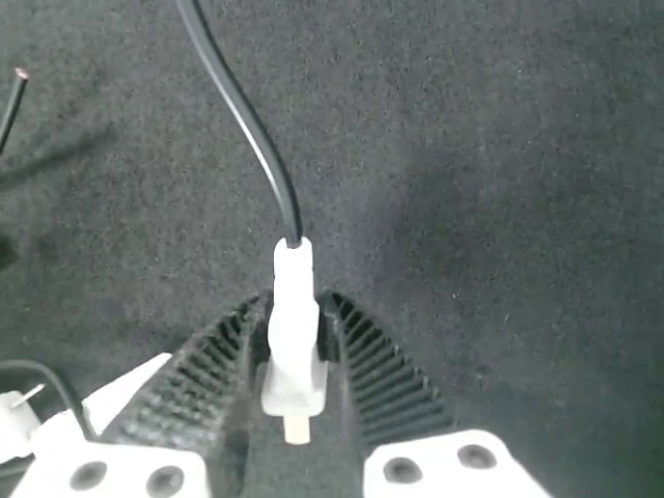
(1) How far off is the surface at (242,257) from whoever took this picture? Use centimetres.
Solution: 17.5cm
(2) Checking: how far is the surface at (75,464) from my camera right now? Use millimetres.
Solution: 74mm
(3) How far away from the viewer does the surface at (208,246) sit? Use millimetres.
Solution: 175mm
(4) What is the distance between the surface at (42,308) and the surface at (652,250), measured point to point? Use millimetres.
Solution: 224mm
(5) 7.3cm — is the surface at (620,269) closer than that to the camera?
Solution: no
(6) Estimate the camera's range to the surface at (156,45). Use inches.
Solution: 7.0in
